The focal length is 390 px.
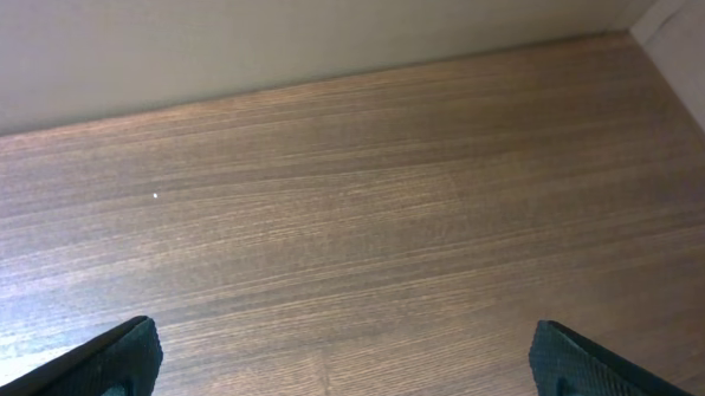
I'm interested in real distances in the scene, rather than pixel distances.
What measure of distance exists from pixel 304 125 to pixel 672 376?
415mm

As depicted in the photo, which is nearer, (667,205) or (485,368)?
(485,368)

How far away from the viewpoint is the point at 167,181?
0.385 meters

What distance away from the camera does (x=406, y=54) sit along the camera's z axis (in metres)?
0.457

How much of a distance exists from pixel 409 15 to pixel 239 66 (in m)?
0.188

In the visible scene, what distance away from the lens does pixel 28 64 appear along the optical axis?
339mm

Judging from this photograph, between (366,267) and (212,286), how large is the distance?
0.141 m

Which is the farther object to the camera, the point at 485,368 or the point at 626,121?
the point at 626,121

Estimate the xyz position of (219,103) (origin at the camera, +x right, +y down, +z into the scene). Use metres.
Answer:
(-0.150, -0.106, 0.428)

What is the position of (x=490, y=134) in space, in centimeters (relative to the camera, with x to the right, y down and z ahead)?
(15.4, -7.2, 43.1)

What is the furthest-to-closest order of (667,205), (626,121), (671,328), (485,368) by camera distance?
(626,121)
(667,205)
(671,328)
(485,368)

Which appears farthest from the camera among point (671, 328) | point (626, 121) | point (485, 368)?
point (626, 121)

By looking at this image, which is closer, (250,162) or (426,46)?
(250,162)

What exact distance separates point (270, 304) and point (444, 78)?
1.063ft

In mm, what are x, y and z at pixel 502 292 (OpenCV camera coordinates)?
(139, 88, 358)

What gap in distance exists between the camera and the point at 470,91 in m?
0.456

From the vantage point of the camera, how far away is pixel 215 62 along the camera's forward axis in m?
0.392

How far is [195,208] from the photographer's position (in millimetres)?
375

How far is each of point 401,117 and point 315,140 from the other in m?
0.101

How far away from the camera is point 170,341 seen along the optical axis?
325 millimetres

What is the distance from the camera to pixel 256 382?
0.315 meters

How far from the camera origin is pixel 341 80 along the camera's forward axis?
1.479 feet

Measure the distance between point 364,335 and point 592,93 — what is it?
39.3cm
